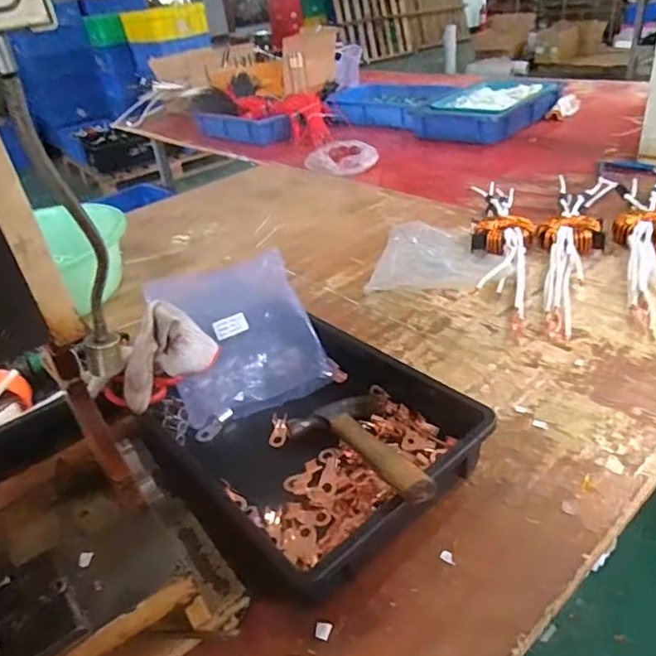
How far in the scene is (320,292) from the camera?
0.844 m

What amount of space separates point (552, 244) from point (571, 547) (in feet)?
1.605

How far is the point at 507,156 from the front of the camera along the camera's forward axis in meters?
1.323

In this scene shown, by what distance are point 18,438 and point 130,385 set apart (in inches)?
6.07

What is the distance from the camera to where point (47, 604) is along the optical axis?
374 millimetres

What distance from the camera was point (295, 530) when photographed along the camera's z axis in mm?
495

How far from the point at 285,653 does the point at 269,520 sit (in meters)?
0.114

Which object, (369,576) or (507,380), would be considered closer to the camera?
(369,576)

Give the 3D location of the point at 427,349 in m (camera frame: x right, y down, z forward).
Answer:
(0.126, 0.028, 0.697)

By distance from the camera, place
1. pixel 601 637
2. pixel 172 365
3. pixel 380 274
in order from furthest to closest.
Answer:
pixel 601 637, pixel 380 274, pixel 172 365

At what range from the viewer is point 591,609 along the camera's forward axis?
1103mm

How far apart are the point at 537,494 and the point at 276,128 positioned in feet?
4.250

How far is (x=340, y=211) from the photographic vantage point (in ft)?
3.567

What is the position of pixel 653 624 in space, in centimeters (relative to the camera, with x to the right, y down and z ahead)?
(61.3, 55.9, 104.2)

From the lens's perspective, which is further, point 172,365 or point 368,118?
point 368,118

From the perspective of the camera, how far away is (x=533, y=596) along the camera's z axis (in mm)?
428

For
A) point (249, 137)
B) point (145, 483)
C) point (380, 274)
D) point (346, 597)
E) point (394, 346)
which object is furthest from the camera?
point (249, 137)

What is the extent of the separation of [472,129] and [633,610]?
1.090 m

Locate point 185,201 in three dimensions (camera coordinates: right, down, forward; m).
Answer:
(-0.323, -0.286, 1.247)

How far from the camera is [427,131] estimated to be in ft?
4.632

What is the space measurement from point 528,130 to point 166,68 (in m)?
1.303

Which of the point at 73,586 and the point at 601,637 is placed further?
the point at 601,637

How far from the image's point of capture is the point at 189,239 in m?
1.070
